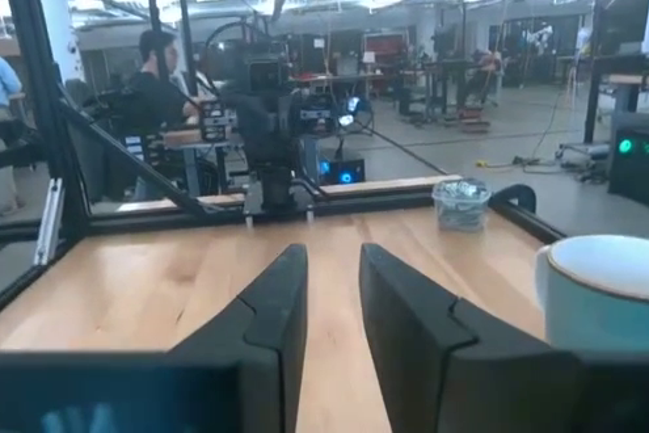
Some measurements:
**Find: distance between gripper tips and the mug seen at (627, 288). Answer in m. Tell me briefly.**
Looks like 0.239 m.

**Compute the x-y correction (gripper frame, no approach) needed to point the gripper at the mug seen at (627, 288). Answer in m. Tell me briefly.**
Move the gripper 0.187 m right and 0.085 m down.

